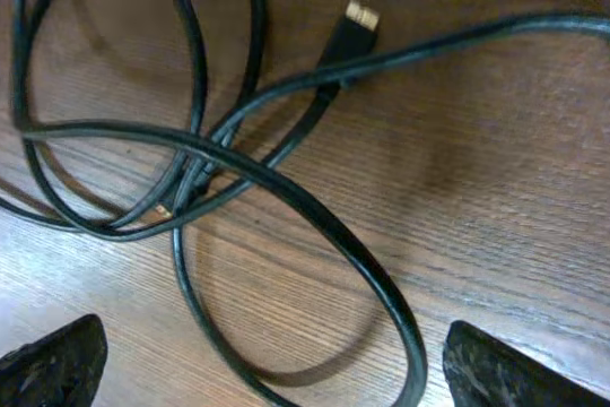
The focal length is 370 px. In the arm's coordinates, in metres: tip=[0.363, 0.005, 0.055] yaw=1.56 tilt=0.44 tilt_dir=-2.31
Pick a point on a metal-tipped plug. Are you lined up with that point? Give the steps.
Metal-tipped plug: pixel (359, 17)
Spot straight below the gripper: (328, 266)
Error right in the picture: about 0.010 m
Error up in the picture: about 0.097 m
Picture right, in the arm's axes = (cos(yaw), sin(yaw)) = (cos(1.56), sin(1.56)) = (0.011, 1.000)
Picture up, in the arm's axes = (-sin(yaw), cos(yaw)) = (-1.000, 0.011)
Move = error right * picture right + error up * picture up = 0.010 * (0.011, 1.000) + 0.097 * (-1.000, 0.011) = (-0.097, 0.011) m
New position = tip + move = (0.363, 0.005) + (-0.097, 0.011) = (0.266, 0.016) m
Distance to move = sqrt((-0.097)^2 + 0.011^2) = 0.098 m
Lined up (within 0.02 m)? 0.098 >= 0.02, so no
